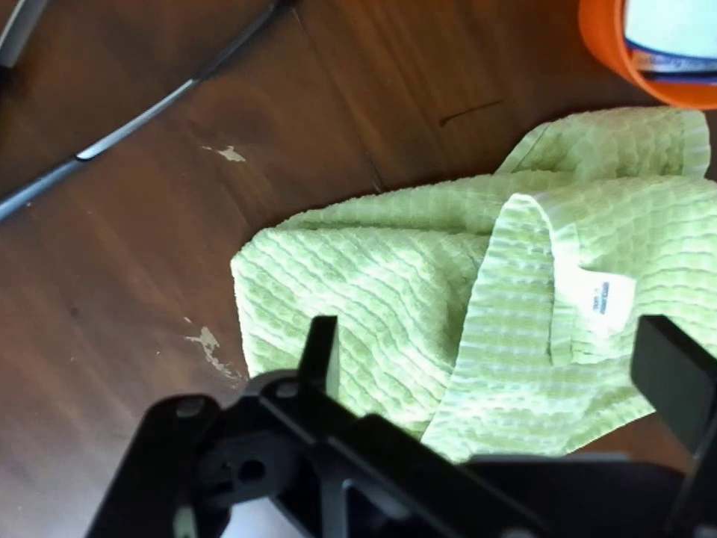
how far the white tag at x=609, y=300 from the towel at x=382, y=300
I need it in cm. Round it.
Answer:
approx. 11 cm
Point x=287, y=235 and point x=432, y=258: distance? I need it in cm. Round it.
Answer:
approx. 8 cm
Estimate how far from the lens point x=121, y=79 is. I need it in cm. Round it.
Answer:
approx. 29 cm
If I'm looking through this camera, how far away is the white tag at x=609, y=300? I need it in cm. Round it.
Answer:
approx. 24 cm
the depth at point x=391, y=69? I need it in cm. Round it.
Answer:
approx. 28 cm
